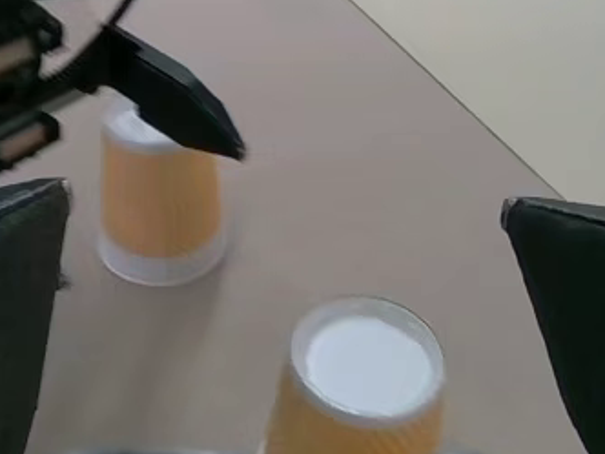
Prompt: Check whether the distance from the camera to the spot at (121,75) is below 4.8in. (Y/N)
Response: N

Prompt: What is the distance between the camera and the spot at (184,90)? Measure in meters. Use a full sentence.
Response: The spot at (184,90) appears at a camera distance of 0.234m.

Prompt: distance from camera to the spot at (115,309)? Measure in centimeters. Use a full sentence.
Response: The camera sees the spot at (115,309) at a depth of 36.4cm.

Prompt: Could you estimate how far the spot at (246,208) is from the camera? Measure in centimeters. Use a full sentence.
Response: From the lens, the spot at (246,208) is about 42.9cm away.

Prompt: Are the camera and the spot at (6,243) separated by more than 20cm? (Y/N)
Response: N

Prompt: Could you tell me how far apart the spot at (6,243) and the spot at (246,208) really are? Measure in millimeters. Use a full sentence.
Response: The distance from the spot at (6,243) to the spot at (246,208) is 355mm.

